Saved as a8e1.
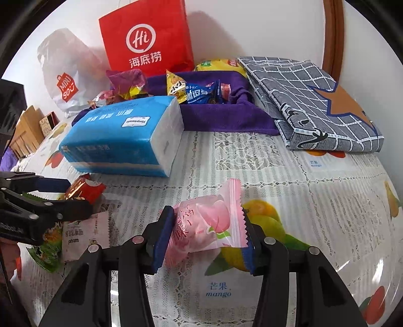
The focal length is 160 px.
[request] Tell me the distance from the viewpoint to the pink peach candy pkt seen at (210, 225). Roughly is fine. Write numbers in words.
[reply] eight centimetres
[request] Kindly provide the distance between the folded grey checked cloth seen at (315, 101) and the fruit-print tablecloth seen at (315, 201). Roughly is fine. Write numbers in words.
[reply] twenty-two centimetres
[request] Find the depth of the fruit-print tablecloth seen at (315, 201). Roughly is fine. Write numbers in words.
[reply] twelve centimetres
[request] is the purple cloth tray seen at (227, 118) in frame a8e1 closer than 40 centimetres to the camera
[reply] yes
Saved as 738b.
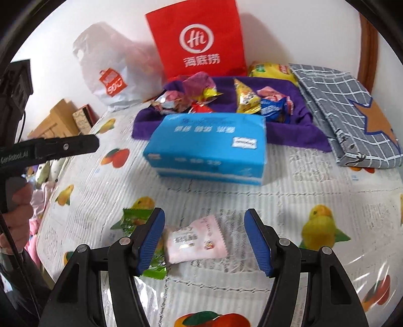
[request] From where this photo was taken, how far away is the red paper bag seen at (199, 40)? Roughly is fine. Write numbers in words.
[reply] twenty-eight centimetres
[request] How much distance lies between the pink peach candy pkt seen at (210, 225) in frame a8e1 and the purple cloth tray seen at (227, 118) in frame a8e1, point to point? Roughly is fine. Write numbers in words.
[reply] fourteen centimetres
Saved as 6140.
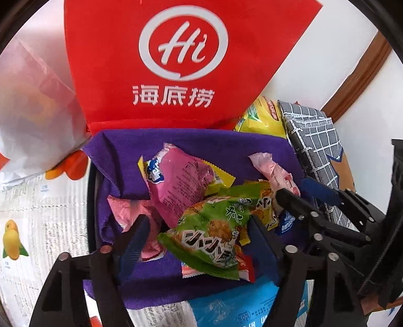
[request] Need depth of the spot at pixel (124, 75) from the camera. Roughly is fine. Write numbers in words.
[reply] thirteen centimetres
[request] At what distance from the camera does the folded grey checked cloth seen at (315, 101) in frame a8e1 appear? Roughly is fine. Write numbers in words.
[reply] twenty-two centimetres
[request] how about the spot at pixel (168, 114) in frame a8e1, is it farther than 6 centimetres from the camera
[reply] yes
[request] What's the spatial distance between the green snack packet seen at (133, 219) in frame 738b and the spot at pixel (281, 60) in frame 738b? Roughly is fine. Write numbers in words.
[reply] fifty-six centimetres
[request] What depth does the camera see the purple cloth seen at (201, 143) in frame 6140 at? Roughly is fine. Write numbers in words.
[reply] twenty-four centimetres
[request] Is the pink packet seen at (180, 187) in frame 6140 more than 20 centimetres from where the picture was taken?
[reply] no
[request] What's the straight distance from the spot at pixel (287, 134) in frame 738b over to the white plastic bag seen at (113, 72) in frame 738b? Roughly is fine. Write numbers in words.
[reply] forty-six centimetres
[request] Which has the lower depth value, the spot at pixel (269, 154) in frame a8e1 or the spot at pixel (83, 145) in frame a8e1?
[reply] the spot at pixel (83, 145) in frame a8e1
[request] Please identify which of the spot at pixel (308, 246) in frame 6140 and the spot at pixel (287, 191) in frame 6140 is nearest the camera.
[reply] the spot at pixel (308, 246) in frame 6140
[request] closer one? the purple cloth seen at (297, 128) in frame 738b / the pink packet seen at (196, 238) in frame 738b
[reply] the pink packet
